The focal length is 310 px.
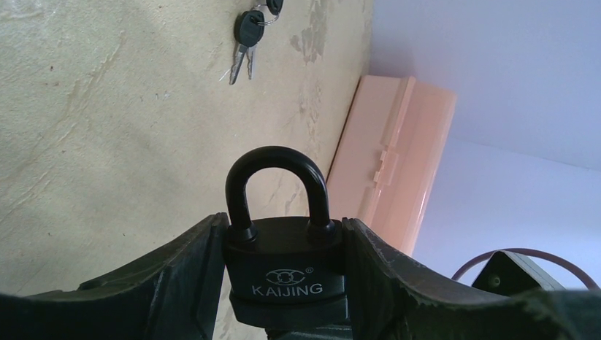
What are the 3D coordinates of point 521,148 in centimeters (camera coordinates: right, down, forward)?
(61.9, -6.0, 87.0)

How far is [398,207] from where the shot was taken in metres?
0.642

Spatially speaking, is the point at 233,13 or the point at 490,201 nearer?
the point at 233,13

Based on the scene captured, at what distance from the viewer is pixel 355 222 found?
130 millimetres

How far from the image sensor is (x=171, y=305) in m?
0.080

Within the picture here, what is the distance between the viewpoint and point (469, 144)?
36.02 inches

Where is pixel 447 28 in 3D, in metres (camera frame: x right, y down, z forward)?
(0.296, -0.286, 0.628)

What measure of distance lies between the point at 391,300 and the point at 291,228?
0.240 feet

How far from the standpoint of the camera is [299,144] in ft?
1.482

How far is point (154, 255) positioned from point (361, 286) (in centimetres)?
6.6

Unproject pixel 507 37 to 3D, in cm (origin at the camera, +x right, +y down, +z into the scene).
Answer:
(39.9, -25.6, 60.0)

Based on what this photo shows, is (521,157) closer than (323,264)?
No

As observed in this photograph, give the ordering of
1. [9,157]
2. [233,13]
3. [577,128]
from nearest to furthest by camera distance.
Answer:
[9,157] → [233,13] → [577,128]

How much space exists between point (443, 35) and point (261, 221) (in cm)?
66.3

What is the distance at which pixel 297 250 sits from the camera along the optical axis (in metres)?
0.127

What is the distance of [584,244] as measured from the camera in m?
0.762

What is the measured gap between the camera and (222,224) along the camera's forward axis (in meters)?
0.131

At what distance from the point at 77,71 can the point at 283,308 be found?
13.7 cm

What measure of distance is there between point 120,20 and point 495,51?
0.706 meters

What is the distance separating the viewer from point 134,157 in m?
0.178

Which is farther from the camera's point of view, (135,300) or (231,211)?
(231,211)

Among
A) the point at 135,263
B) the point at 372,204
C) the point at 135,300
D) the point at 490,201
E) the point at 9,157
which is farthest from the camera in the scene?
the point at 490,201

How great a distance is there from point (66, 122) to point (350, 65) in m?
0.546
